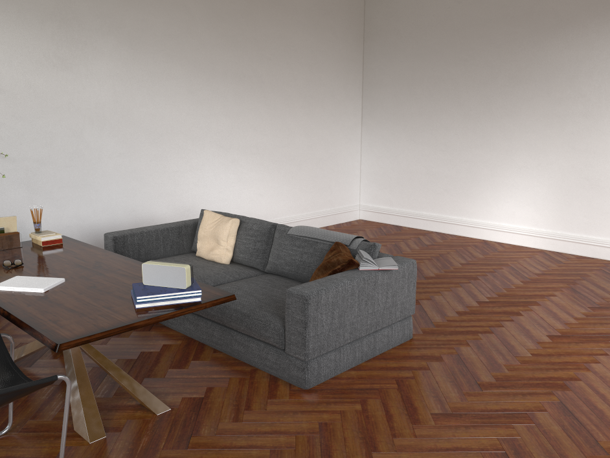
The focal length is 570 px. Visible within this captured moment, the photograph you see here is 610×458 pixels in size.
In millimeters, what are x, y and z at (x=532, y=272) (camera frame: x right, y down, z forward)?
(2538, 485, 6404)

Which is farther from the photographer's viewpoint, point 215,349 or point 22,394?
point 215,349

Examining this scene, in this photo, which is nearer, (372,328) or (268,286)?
(372,328)

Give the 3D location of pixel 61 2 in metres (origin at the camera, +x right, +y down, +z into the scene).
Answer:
(-2.38, -2.21, 5.68)

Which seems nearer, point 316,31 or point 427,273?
point 427,273

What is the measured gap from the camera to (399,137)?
879 cm

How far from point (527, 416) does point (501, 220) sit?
190 inches

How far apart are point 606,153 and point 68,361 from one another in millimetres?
6239

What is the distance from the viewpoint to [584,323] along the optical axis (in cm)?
486

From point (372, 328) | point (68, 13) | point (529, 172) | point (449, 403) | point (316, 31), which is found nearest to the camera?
point (449, 403)

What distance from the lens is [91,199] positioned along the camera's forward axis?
6163 mm

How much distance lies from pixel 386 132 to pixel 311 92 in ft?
4.61

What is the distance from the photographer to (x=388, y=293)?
13.8 feet

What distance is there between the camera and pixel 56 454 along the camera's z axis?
2.97m

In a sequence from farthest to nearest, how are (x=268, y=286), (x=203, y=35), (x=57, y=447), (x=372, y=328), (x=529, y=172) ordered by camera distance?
(x=529, y=172) > (x=203, y=35) > (x=268, y=286) > (x=372, y=328) > (x=57, y=447)

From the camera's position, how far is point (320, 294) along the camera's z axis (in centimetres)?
364

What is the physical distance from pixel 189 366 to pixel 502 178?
17.6ft

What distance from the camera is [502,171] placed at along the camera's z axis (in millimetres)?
7734

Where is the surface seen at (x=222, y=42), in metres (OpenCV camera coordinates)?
(-1.01, -2.28, 7.11)

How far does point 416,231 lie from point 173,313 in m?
6.11

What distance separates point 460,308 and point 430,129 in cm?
387

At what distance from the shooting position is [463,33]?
7.85m

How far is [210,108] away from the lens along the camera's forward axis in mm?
7115
